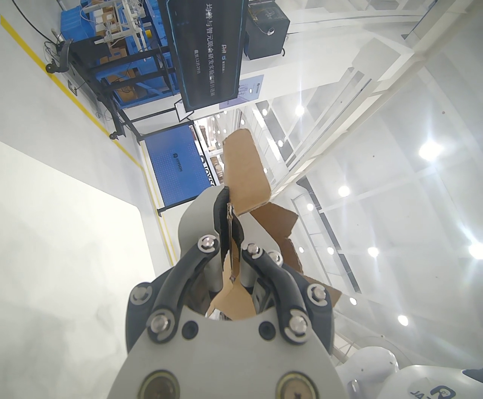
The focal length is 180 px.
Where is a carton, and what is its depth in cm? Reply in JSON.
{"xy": [246, 170], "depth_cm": 12.2}
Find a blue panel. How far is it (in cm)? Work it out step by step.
Pixel: (176, 166)
Endpoints: (154, 172), (199, 157)
Size in the image = √((199 - 154)² + (172 - 157)²) = 47 px
Real size ≈ 86.3 cm
Depth = focal length · real size / size in the image = 180 · 86.3 / 47 = 330.5 cm
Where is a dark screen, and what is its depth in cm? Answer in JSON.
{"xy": [206, 48], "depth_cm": 176.9}
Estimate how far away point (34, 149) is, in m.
0.96
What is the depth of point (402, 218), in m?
3.64
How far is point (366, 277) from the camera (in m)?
4.58
